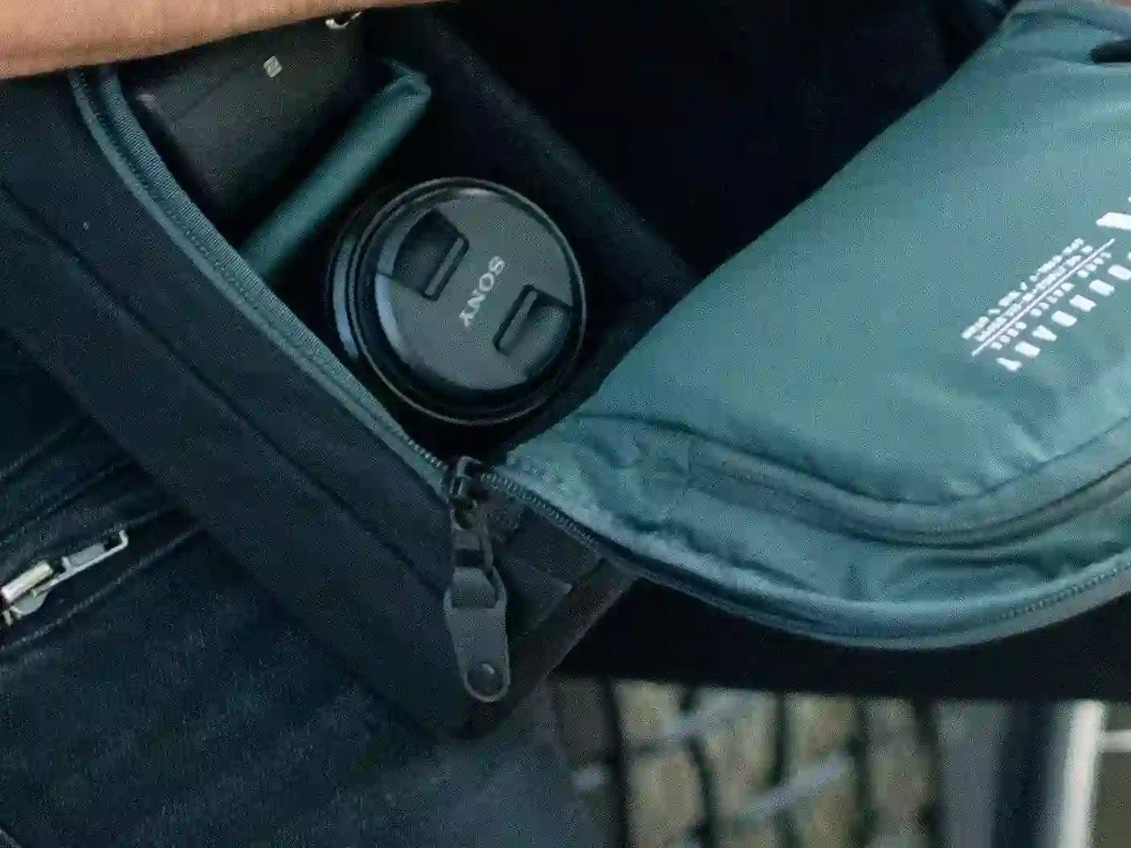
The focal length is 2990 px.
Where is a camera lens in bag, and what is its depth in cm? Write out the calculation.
Location: (458, 301)
Edges: (339, 242), (569, 360)
Apparent span = √((569 - 339)² + (360 - 242)²) = 259 px
Actual span ≈ 6.4 cm
Depth = focal length · actual span / apparent span = 2990 · 6.4 / 259 = 73.9 cm
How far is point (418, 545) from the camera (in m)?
0.714
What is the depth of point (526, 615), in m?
0.720
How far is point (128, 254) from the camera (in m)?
0.692
